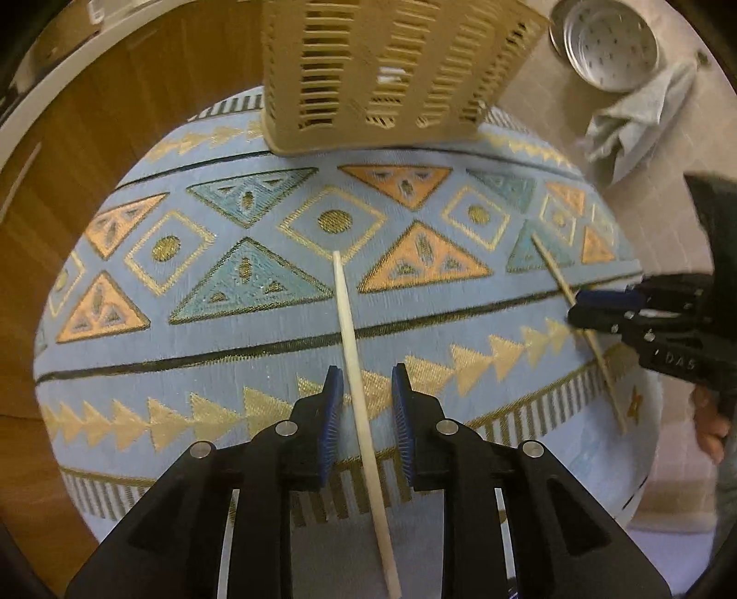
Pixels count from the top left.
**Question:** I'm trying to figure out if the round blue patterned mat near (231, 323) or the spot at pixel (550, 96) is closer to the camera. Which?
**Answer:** The round blue patterned mat near (231, 323).

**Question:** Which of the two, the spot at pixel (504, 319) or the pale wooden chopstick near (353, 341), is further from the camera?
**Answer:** The spot at pixel (504, 319).

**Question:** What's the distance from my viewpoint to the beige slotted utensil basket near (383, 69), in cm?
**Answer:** 13 cm.

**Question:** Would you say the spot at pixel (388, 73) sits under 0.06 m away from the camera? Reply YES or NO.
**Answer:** NO.

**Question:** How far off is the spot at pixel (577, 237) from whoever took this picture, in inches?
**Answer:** 8 in.

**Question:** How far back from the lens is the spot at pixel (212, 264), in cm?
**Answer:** 14 cm.

